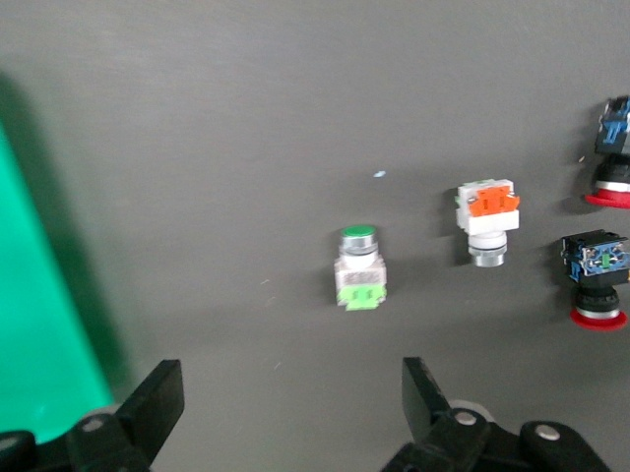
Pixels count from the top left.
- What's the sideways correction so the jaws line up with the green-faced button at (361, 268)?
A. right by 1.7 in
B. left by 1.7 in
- A
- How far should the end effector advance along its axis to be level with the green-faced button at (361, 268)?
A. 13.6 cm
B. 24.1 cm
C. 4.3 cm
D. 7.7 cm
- A
